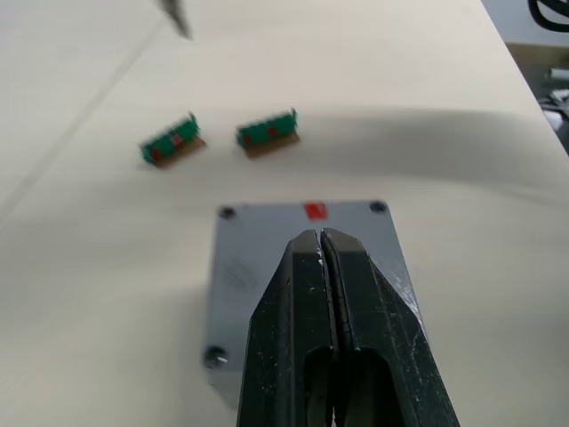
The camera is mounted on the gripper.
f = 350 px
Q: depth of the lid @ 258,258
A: Looks like 131 mm.
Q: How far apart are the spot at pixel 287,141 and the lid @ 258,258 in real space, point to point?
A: 139 mm or so.
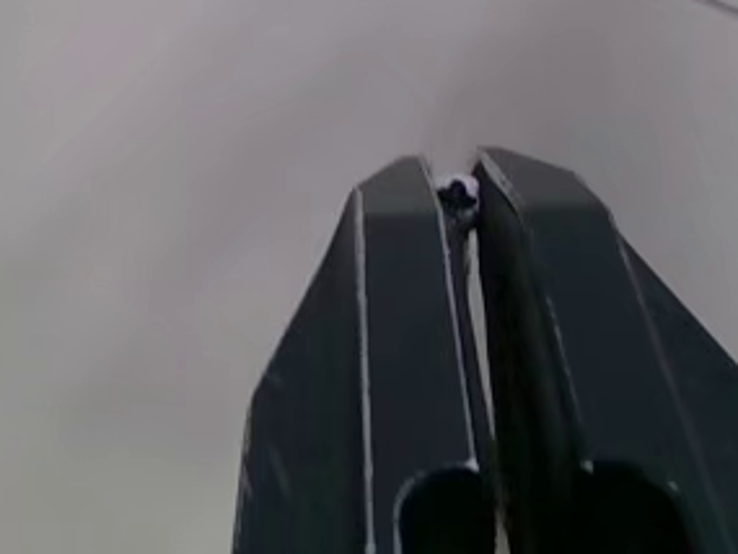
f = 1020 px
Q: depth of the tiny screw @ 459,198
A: Looks like 88 mm.
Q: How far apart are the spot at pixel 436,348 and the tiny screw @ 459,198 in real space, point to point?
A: 23 mm or so.
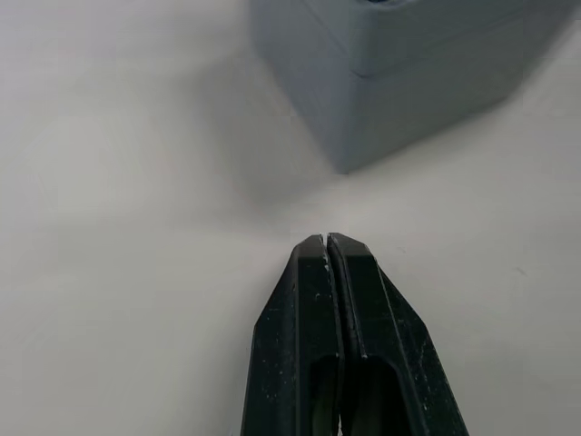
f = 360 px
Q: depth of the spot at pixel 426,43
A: Looks like 87 mm.
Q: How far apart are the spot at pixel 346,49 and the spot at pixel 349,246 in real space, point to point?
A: 48 mm or so.
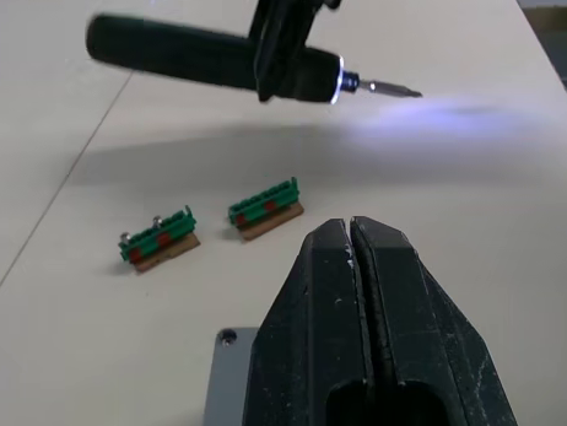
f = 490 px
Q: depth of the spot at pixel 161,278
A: Looks like 273 mm.
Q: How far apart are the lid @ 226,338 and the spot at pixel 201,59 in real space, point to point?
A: 163 mm or so.
